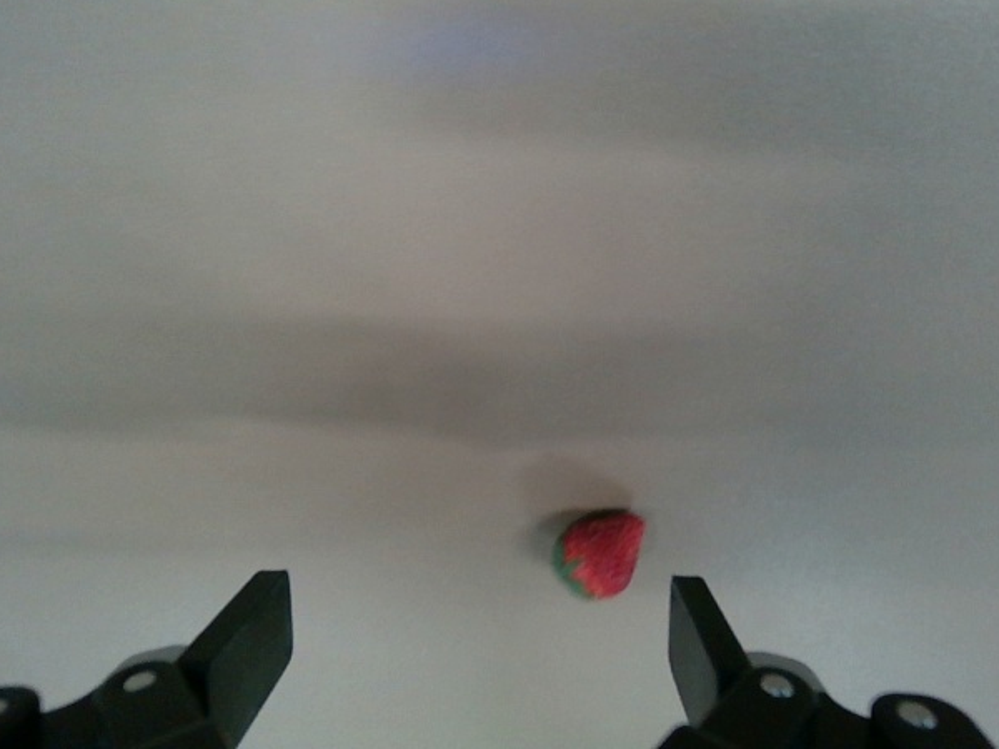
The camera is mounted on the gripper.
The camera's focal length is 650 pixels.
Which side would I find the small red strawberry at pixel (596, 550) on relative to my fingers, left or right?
Right
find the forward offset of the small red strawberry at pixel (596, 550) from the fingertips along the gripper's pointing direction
7.9 centimeters
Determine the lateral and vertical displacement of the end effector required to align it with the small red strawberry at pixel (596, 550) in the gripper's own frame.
3.8 centimeters right and 2.5 centimeters down
